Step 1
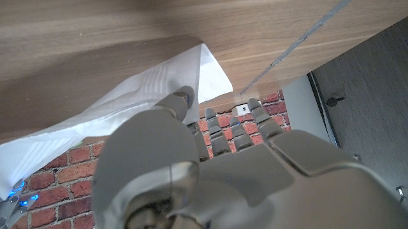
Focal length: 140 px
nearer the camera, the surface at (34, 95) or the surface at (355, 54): surface at (34, 95)
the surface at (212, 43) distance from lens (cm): 19.3
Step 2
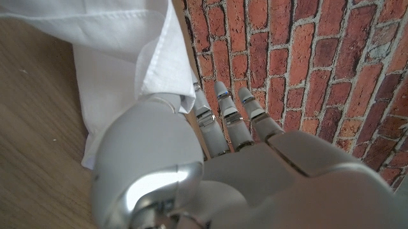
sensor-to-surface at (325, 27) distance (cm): 43.3
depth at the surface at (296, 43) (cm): 47.2
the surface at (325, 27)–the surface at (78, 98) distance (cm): 64.3
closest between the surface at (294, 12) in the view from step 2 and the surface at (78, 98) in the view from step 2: surface at (78, 98) in the view from step 2
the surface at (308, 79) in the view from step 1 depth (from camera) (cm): 165.0
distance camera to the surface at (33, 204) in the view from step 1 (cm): 59.7
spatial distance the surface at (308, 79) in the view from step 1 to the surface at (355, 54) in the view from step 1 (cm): 45.9
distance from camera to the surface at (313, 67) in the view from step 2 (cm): 49.5
